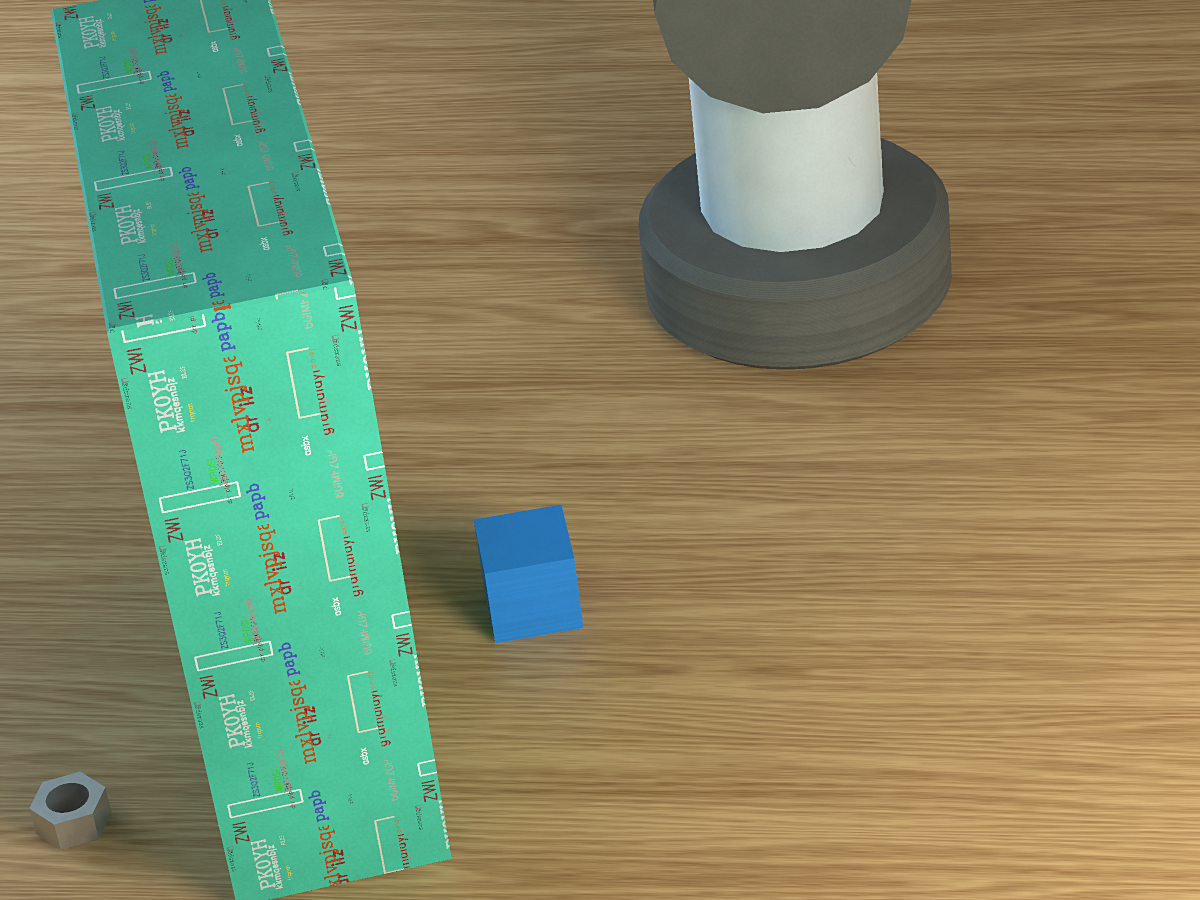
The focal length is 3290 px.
Q1. I'd like to know which is nearer the camera: the cube at <528, 573> or the box at <253, 439>. Answer in JSON.
A1. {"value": "box"}

Q2. I'd like to know which is nearer the camera: pixel <884, 75> or pixel <89, 783>. Answer in JSON.
A2. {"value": "pixel <89, 783>"}

Q3. I'd like to know which is nearer the camera: pixel <137, 184> or pixel <861, 117>. Answer in JSON.
A3. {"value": "pixel <137, 184>"}

Q4. need distance the nut at <66, 800> to the cube at <528, 573>
Give it in mm. A rough figure will do. Answer in JSON.
A4. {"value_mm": 150}

